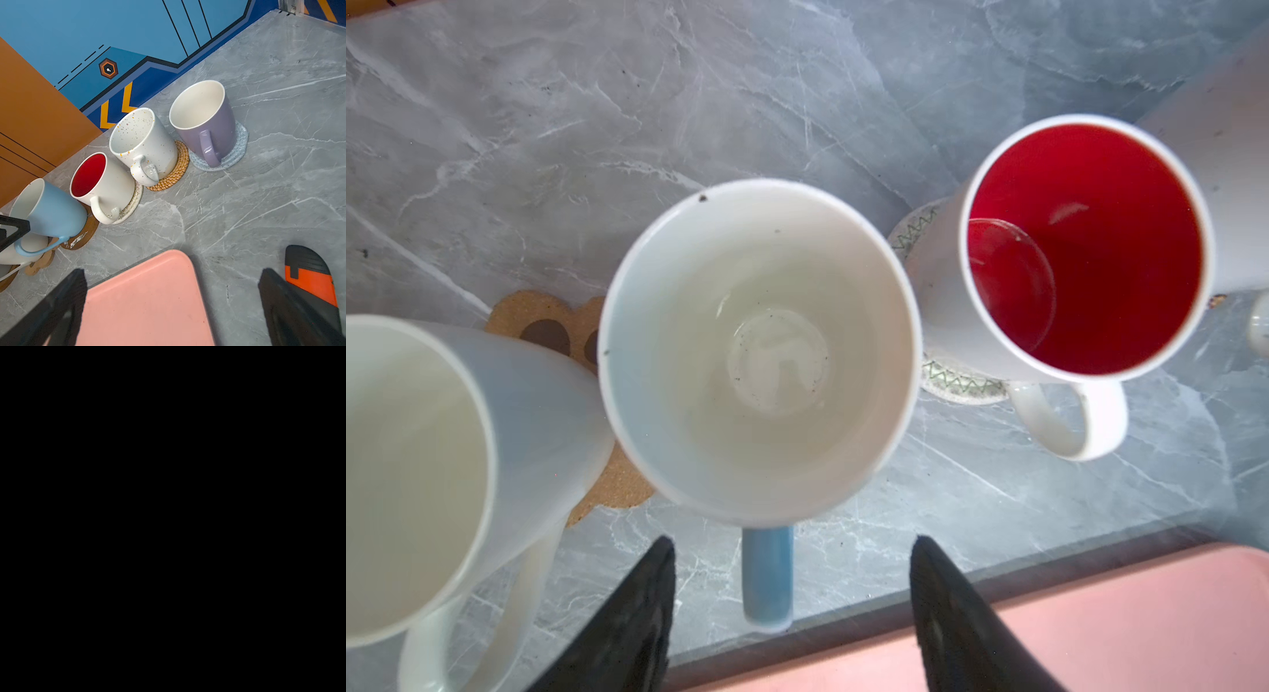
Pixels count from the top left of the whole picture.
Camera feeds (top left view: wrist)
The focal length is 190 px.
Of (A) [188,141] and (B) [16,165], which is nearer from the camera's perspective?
(A) [188,141]

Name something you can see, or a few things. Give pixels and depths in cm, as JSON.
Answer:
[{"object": "brown disc", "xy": [82, 236], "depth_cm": 38.1}]

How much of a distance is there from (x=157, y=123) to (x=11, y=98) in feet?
1.414

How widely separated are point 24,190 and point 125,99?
0.323 metres

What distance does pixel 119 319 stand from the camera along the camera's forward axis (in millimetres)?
274

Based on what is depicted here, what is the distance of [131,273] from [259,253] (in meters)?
0.181

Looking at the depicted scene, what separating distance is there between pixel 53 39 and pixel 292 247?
1.845ft

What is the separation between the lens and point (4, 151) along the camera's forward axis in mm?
567

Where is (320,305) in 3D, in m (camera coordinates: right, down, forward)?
(0.128, 0.107, 0.169)

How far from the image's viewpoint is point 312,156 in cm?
25.2

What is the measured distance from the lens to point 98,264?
0.344 m

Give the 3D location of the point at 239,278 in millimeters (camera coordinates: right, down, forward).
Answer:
(78, 115, 228)

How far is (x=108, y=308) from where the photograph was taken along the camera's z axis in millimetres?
290

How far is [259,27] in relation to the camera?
0.443 m

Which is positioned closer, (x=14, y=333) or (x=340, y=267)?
(x=14, y=333)

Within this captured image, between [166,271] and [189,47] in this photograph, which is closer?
[166,271]

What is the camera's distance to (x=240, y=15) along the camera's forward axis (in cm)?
47.5

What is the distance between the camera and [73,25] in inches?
16.25
